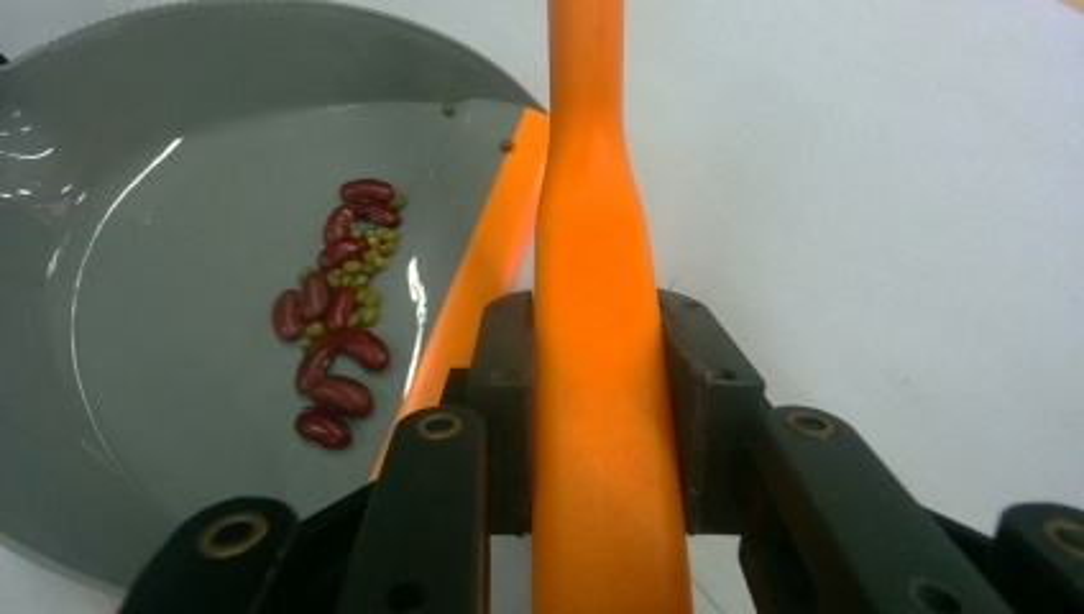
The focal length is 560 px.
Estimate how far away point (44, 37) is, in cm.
22.4
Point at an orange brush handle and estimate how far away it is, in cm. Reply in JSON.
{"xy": [607, 525], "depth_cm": 7.5}
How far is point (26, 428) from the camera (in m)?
0.144
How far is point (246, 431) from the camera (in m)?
0.153
